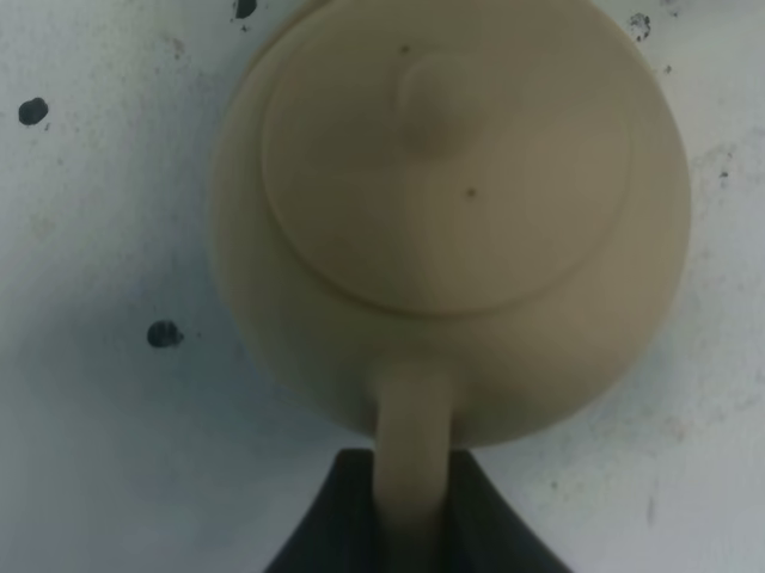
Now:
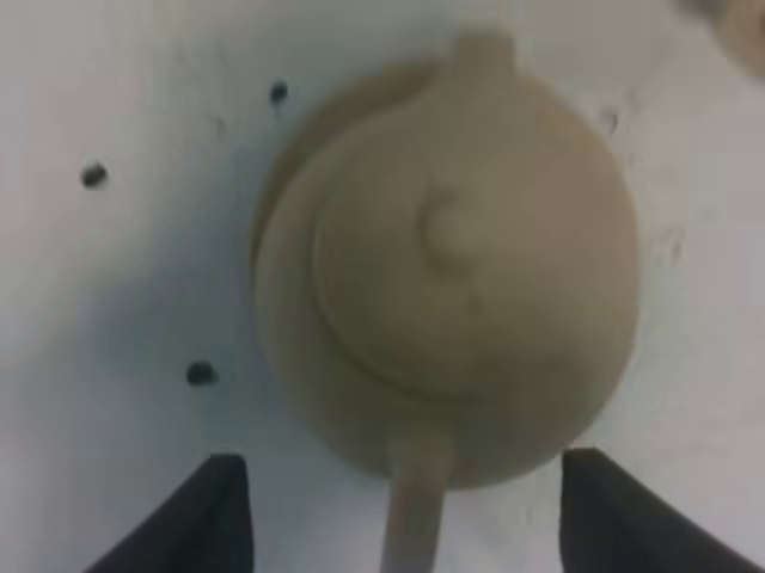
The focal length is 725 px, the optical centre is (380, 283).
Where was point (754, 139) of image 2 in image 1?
out of view
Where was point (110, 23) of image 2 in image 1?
out of view
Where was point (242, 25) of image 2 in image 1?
out of view
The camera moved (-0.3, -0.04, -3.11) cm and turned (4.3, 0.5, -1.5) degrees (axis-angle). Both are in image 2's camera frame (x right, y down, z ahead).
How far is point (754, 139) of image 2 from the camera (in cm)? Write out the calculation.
Same point in image 1: out of view, so can't triangulate
Depth by eye ≈ 18.6 cm
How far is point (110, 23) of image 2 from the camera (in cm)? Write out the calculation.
Same point in image 1: out of view, so can't triangulate
Depth by eye ≈ 19.6 cm
